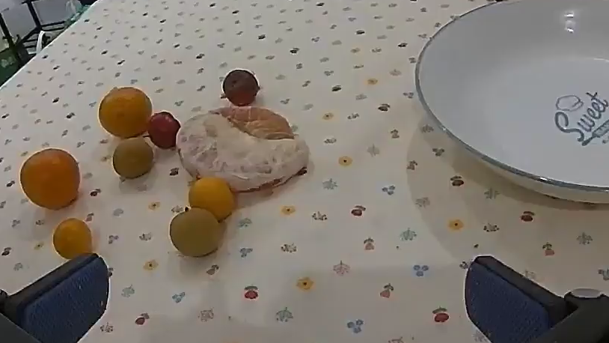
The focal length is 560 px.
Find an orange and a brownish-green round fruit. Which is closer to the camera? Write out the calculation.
Orange: pixel (49, 175), depth ≈ 33.7 cm
Brownish-green round fruit: pixel (194, 230), depth ≈ 28.3 cm
Comparison: 28.3 < 33.7
Closer to the camera: brownish-green round fruit
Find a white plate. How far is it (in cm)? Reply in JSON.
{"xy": [586, 98], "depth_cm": 31.4}
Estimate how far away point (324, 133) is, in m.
0.352
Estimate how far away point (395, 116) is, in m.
0.350
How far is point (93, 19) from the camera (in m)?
0.650
